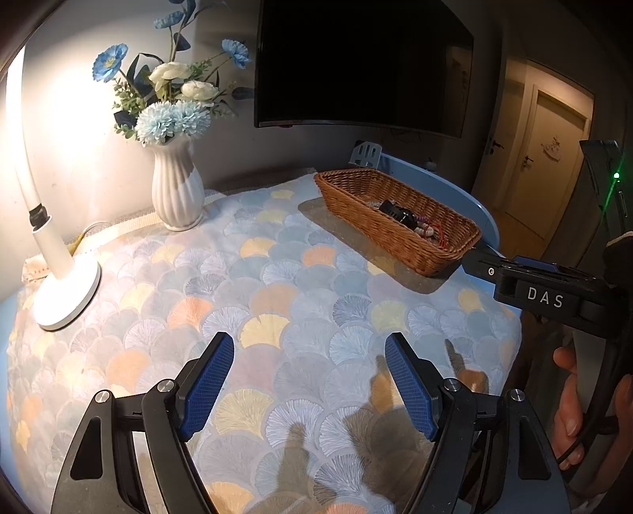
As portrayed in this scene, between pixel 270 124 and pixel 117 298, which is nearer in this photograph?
pixel 117 298

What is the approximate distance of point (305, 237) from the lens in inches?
15.32

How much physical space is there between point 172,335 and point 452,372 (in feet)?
1.041

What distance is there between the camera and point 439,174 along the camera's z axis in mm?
1073

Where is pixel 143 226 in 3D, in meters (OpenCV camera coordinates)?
(-0.315, -0.082, 0.376)

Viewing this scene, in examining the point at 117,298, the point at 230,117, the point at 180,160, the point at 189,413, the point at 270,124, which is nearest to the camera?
the point at 189,413

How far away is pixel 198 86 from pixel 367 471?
0.476m

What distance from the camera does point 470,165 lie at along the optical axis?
50.11 inches

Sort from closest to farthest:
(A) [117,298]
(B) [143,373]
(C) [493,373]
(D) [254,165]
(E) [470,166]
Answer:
1. (B) [143,373]
2. (C) [493,373]
3. (A) [117,298]
4. (D) [254,165]
5. (E) [470,166]

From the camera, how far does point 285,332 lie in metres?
0.256

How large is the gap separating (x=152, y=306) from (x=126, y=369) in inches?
3.62

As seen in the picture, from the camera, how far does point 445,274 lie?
349mm

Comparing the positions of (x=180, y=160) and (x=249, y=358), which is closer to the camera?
(x=249, y=358)

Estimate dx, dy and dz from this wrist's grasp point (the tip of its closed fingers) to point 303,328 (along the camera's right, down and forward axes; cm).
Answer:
(-0.8, 2.9, 13.2)

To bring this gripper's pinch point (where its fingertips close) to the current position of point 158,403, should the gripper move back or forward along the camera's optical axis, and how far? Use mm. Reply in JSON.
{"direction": "back", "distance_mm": 69}

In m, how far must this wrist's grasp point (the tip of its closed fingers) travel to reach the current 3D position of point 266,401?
0.115

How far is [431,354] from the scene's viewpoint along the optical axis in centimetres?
24.1

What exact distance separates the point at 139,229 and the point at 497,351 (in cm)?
60.7

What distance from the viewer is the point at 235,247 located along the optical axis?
1.172 ft

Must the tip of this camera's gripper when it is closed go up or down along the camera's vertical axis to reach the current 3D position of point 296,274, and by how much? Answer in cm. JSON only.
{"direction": "up", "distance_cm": 2.9}

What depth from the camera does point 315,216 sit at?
44.2cm

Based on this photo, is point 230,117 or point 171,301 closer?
point 171,301

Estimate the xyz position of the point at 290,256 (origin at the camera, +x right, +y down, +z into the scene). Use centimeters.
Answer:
(-2.9, -2.0, 35.2)

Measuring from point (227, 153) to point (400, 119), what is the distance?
1.539 feet

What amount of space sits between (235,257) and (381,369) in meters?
0.244

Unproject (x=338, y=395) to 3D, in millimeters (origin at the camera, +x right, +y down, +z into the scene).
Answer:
(26, 118, 207)

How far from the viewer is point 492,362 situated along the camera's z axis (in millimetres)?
230
